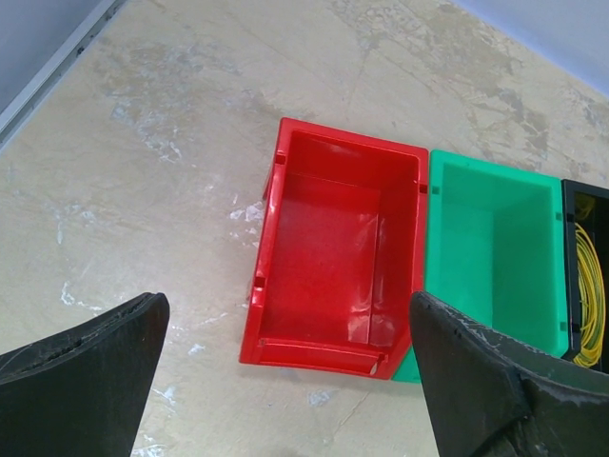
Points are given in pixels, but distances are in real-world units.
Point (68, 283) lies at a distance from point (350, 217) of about 0.242 m.
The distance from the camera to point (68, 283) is 0.320 m.
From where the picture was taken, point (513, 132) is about 0.443 m away.
